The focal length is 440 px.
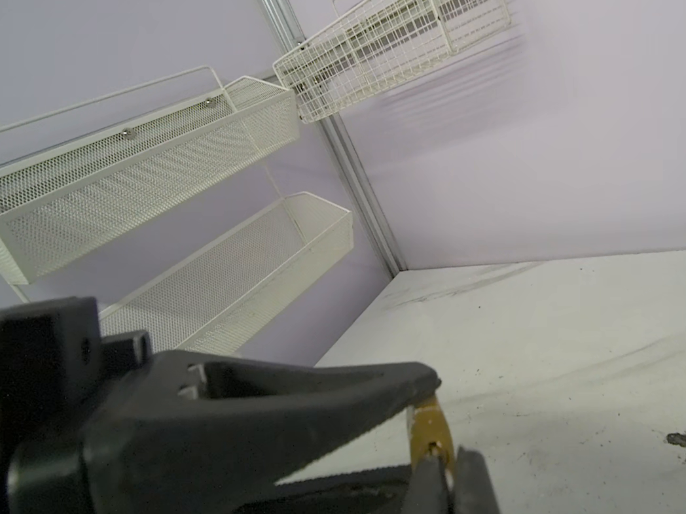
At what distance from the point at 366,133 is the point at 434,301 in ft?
1.007

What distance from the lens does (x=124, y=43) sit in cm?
62.4

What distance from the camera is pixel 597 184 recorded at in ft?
1.761

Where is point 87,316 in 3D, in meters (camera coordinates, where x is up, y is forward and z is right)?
(-0.012, 0.120, -0.056)

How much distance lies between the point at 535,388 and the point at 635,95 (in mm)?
341

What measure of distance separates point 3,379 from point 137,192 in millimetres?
445

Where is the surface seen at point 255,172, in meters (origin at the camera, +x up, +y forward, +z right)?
(0.124, 0.721, -0.124)

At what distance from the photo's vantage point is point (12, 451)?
97 millimetres

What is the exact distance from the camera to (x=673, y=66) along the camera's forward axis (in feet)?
1.340

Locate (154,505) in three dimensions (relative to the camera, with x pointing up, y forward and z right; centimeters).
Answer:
(-3.9, 8.8, -3.0)

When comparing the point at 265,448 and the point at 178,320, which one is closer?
the point at 265,448

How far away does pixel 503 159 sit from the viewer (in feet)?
2.034

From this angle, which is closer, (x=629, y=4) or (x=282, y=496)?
(x=282, y=496)

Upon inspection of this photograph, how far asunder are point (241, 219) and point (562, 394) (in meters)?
0.497

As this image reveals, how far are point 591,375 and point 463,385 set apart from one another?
0.146 m

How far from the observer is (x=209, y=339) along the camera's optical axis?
0.524 metres

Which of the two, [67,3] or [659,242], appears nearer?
[659,242]

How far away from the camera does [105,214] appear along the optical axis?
496 mm

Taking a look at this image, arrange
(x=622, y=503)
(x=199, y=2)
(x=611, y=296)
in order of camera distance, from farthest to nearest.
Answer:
(x=199, y=2)
(x=611, y=296)
(x=622, y=503)

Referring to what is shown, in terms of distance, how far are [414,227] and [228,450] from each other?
75.2 centimetres

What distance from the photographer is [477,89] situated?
1.947 ft

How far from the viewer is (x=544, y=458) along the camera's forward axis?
14.53 inches

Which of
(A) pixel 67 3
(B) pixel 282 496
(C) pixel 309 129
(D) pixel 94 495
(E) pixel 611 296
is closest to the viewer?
(D) pixel 94 495
